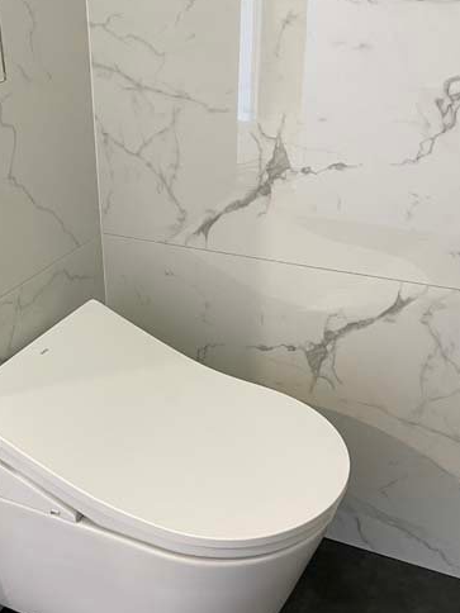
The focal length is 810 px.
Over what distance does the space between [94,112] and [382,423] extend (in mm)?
784

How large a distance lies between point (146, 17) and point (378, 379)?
2.47 ft

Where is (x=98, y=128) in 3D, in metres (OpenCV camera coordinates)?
(-0.25, -0.33, 1.51)

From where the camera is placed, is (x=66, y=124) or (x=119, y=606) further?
(x=66, y=124)

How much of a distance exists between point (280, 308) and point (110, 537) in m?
0.58

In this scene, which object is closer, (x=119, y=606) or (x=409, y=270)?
(x=119, y=606)

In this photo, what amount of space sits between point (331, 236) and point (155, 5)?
49cm

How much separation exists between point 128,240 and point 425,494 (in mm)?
740

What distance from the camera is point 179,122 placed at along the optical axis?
144 cm

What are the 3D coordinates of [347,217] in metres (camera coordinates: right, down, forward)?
(0.20, -0.15, 1.39)

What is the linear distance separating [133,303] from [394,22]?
72 cm

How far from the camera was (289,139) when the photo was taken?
4.52 ft

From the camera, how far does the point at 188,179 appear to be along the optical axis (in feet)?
4.85

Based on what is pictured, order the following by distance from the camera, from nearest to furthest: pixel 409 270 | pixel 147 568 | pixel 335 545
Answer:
pixel 147 568 → pixel 409 270 → pixel 335 545

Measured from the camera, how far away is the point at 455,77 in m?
1.24

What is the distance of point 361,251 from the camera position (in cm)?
140

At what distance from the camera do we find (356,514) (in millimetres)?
1616

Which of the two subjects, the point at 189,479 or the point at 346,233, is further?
the point at 346,233

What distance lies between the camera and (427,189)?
1318 mm

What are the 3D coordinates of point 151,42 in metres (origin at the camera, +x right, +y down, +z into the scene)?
(-0.14, -0.45, 1.41)

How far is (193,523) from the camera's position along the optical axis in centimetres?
103

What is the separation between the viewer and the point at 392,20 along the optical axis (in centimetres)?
124

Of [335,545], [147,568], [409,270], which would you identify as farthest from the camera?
[335,545]
